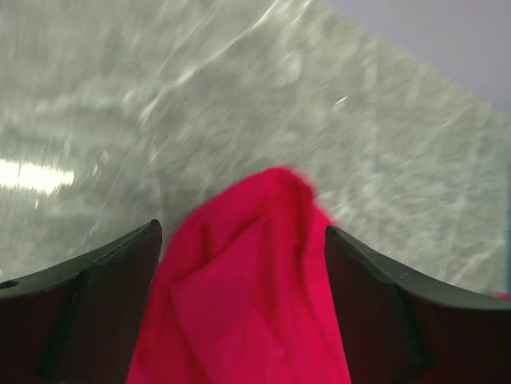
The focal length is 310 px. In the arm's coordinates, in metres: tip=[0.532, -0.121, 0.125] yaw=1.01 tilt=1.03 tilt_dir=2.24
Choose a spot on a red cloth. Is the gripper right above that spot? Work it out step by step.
Red cloth: pixel (240, 310)
Going straight down, the gripper lands at: (184, 223)
Gap right in the picture ≈ 0.044 m
Gap up in the picture ≈ -0.067 m
Picture right, in the arm's axes = (cos(yaw), sin(yaw)) = (cos(1.01), sin(1.01)) = (0.532, 0.847)
Picture up, in the arm's axes = (-sin(yaw), cos(yaw)) = (-0.847, 0.532)
Move = gap right · picture right + gap up · picture up = 0.044 · (0.532, 0.847) + (-0.067) · (-0.847, 0.532) = (0.080, 0.002) m
New position = tip + move = (0.532, -0.121) + (0.080, 0.002) = (0.612, -0.119) m
Length of the move = √(0.080² + 0.002²) = 0.080 m
Lined up (within 0.02 m)? 0.080 ≥ 0.02, so no
